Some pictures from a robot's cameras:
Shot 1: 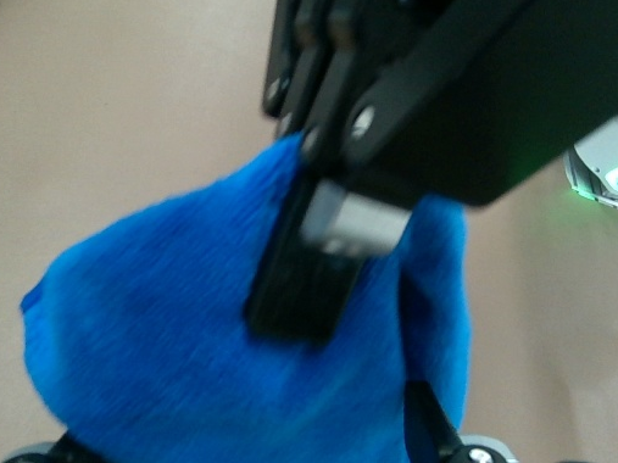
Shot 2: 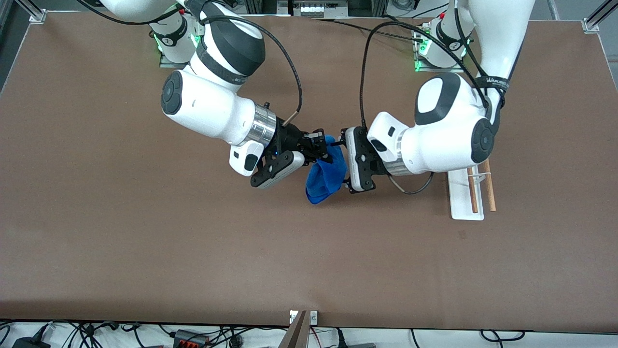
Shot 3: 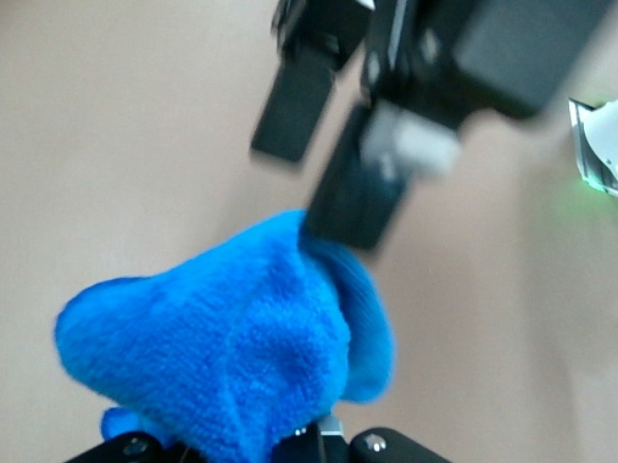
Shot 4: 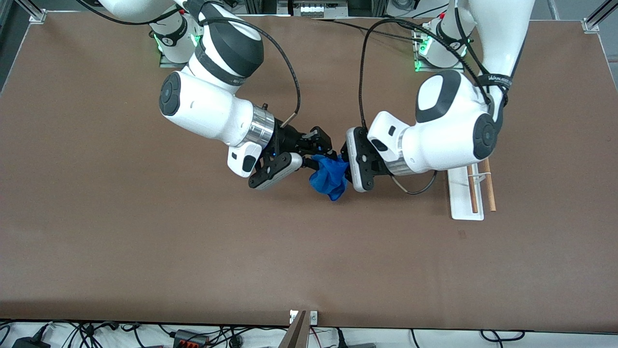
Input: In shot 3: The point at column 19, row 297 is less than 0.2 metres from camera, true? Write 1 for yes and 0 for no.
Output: 0
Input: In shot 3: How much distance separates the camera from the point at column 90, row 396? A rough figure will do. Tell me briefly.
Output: Close to 0.43 metres.
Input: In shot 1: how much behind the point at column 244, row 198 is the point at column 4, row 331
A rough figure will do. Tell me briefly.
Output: Looks like 0.32 metres.
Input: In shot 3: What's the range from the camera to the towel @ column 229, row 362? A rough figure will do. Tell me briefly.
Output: Looks like 0.10 metres.
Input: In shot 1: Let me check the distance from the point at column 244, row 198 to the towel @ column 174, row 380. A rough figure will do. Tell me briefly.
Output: roughly 0.04 metres
